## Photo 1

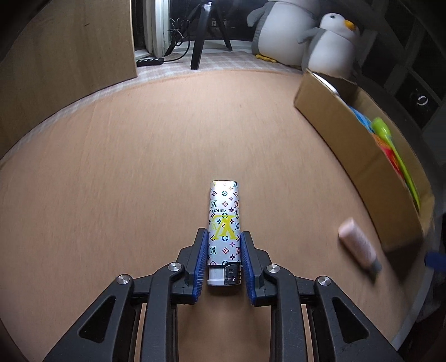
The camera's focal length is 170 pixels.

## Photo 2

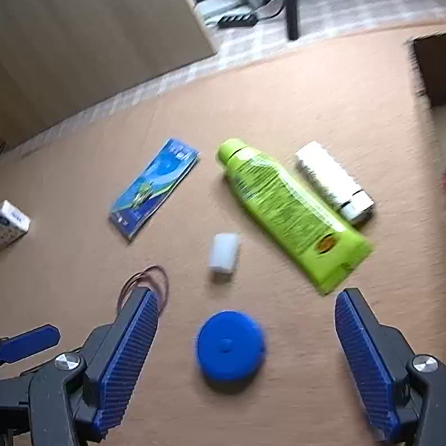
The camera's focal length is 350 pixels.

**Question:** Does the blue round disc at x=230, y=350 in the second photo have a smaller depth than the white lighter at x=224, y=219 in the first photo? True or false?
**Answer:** false

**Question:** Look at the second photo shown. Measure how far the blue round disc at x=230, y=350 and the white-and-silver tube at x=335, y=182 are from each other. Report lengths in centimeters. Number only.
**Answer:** 14.2

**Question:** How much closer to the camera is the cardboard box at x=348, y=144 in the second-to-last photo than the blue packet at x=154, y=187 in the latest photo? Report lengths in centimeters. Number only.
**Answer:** 18.9

